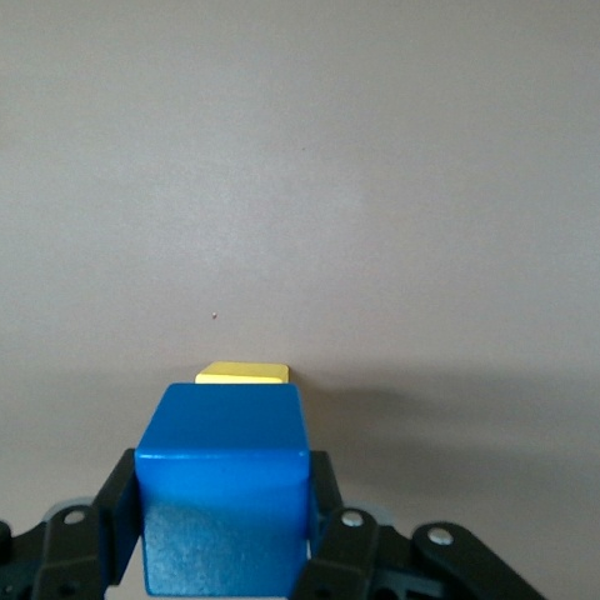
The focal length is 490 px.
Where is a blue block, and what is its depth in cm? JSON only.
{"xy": [221, 485], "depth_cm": 13.2}
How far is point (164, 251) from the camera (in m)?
0.321
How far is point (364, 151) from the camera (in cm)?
30.4
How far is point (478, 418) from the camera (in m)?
0.301
